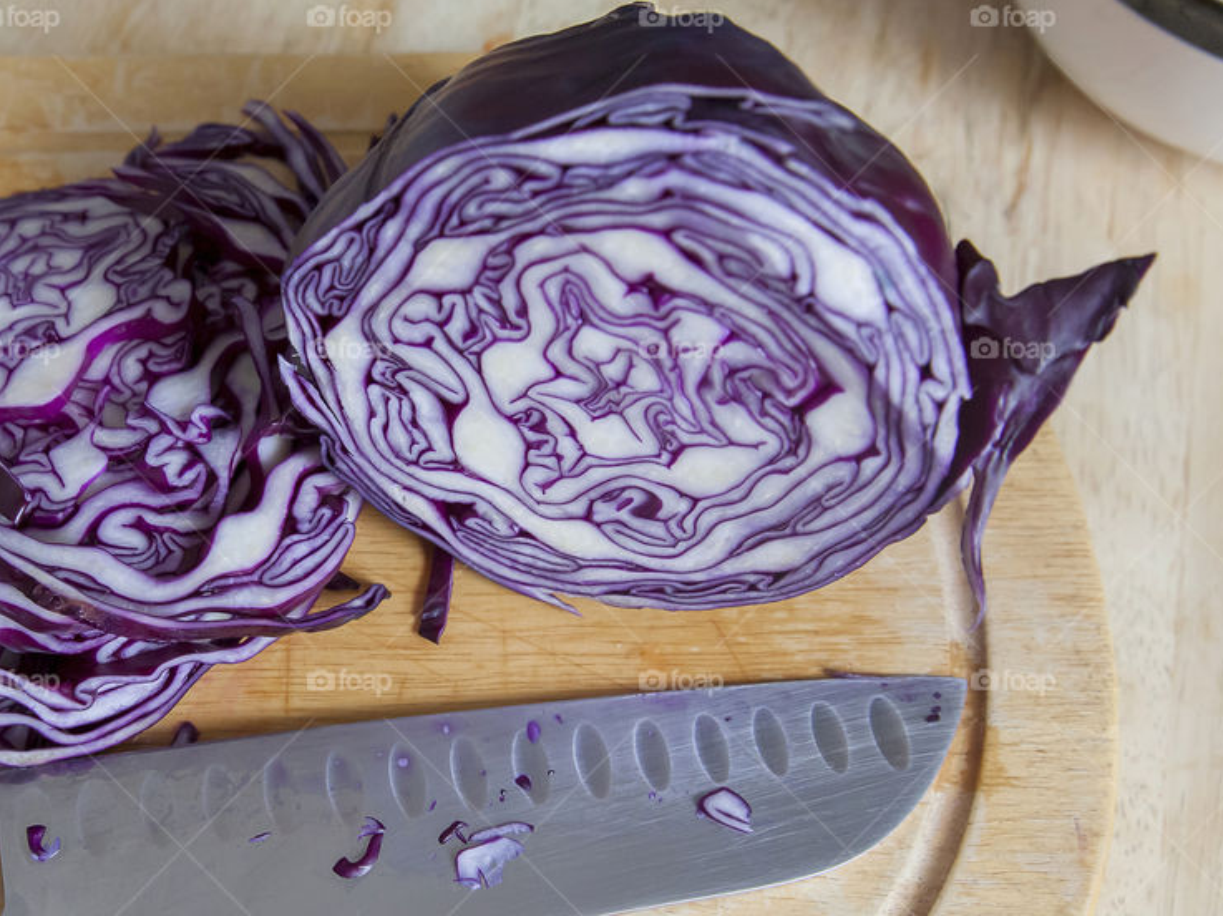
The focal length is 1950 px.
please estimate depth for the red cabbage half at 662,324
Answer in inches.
about 14.8 inches

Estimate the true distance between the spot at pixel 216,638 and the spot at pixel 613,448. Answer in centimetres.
about 8.9 centimetres

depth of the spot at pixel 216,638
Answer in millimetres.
about 396 millimetres

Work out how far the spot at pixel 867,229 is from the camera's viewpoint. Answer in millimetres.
about 352 millimetres

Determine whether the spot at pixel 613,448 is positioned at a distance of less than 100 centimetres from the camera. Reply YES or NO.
YES

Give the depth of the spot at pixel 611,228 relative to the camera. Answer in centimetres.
about 35.9 centimetres

